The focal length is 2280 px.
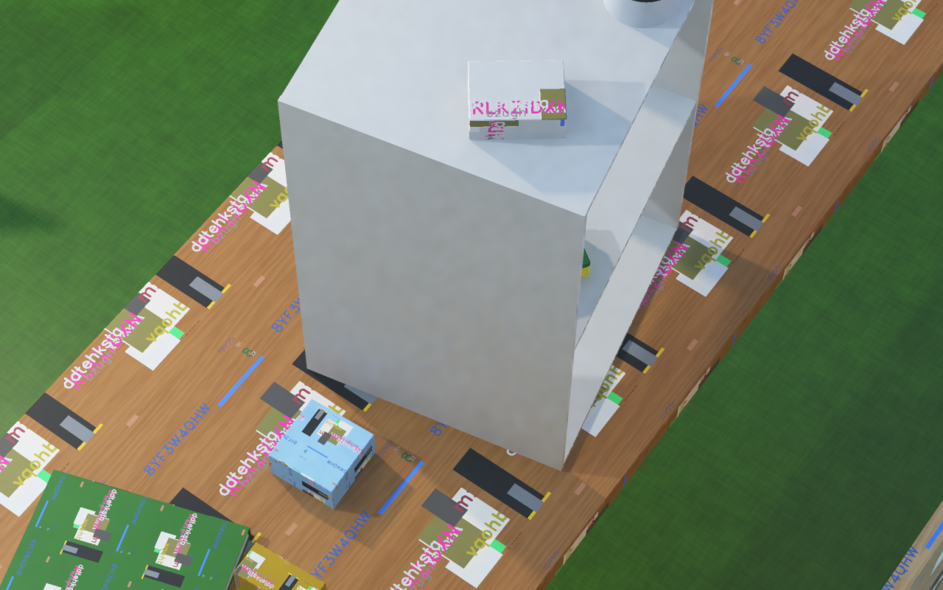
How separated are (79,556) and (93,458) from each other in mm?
131

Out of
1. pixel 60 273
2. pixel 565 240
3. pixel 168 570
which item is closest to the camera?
pixel 565 240

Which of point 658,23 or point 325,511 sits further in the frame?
point 325,511

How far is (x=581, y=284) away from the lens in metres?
2.369

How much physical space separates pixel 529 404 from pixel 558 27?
44.5cm

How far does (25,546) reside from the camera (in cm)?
247.7

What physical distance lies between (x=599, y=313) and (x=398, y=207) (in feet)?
1.576

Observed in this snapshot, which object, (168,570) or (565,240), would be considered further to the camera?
(168,570)

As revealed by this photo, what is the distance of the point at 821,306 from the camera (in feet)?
12.063

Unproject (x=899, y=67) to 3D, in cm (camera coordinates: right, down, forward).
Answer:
(53.4, -28.3, 284.5)

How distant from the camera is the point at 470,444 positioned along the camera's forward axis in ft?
8.424

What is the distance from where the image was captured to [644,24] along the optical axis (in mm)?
2215

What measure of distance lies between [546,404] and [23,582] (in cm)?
59.4

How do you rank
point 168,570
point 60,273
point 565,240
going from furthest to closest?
point 60,273 → point 168,570 → point 565,240

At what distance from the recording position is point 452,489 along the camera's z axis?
8.328 feet

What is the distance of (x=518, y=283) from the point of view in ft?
7.403

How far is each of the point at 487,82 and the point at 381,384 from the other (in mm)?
530

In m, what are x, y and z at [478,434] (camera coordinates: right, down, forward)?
(0.008, 0.156, 2.564)

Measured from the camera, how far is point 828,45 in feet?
9.389

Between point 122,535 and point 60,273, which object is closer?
point 122,535

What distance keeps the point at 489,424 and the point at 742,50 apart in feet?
2.095

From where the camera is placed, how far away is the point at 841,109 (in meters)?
2.811

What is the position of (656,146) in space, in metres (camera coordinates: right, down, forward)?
(0.200, -0.160, 2.460)
